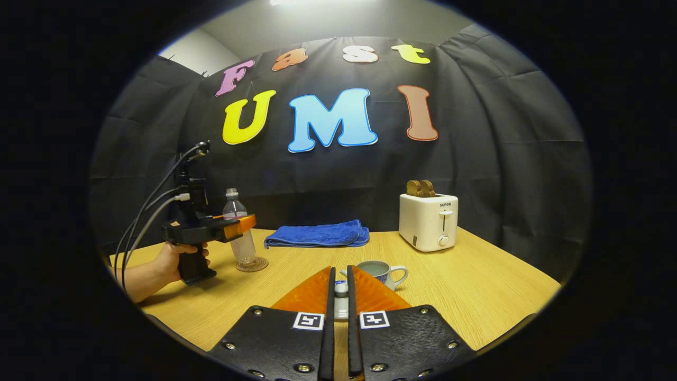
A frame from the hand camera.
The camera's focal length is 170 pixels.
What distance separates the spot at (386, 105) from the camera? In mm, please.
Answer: 576 mm
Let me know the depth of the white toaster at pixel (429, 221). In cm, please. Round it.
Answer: 38 cm
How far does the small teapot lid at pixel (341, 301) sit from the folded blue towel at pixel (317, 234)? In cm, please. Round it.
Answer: 46 cm
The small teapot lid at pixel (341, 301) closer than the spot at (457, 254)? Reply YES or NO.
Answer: YES
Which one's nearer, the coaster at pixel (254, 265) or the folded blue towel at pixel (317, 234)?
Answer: The coaster
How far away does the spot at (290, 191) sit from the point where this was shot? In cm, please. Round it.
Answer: 64 cm
